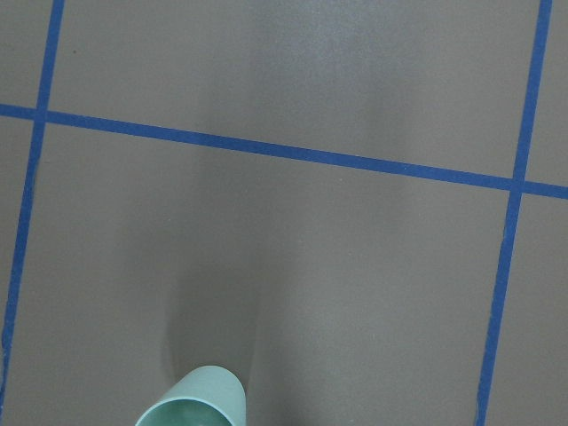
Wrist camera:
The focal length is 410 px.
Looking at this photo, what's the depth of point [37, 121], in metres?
That's 0.347 m.
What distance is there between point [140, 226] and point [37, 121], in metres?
Straight line: 0.126 m.
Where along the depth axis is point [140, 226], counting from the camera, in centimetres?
34.6 cm from the camera.
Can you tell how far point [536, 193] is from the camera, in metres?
Point [536, 193] sits about 0.338 m away.
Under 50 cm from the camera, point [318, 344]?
Yes
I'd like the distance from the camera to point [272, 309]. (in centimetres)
34.4 cm.
